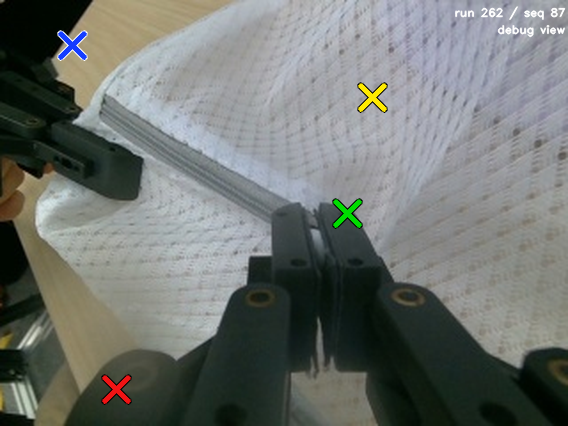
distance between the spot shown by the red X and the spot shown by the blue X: 0.440 m.
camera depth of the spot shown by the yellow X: 0.175 m.
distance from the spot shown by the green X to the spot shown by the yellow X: 0.096 m.
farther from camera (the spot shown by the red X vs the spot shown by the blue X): The spot shown by the blue X.
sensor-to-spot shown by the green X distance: 0.098 m.
